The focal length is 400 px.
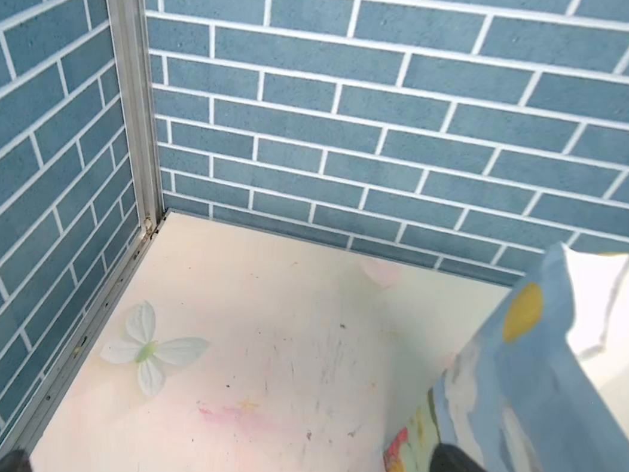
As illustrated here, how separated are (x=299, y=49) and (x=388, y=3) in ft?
0.32

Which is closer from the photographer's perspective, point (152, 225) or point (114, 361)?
point (114, 361)

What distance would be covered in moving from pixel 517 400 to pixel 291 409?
267 mm

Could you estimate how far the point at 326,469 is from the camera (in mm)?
390

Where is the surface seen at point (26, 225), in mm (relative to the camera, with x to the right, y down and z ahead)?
(-275, -9, 337)

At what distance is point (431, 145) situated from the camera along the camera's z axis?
50.5cm

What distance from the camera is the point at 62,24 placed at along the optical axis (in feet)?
1.09

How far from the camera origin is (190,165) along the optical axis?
0.57 meters

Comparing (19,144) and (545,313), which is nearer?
(545,313)

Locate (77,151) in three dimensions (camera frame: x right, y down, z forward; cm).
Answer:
(-26.2, -8.6, 40.0)

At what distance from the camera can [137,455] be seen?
35.7 cm

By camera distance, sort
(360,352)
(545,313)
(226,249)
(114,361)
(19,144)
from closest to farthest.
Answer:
(545,313)
(19,144)
(114,361)
(360,352)
(226,249)

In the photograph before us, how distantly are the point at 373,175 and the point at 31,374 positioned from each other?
1.531 ft

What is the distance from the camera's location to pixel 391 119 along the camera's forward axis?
1.613ft

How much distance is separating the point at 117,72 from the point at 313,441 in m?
0.44

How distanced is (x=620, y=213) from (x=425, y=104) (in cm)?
25.1

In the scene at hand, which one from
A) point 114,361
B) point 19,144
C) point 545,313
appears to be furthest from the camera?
point 114,361

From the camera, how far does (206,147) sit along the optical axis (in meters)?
0.54

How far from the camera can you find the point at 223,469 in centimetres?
36.8

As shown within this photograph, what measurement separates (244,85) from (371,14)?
0.16 m

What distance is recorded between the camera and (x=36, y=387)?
1.372 ft

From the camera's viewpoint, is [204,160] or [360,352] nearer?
[360,352]

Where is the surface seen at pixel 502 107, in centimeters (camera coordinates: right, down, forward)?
(18.9, -12.5, 47.3)
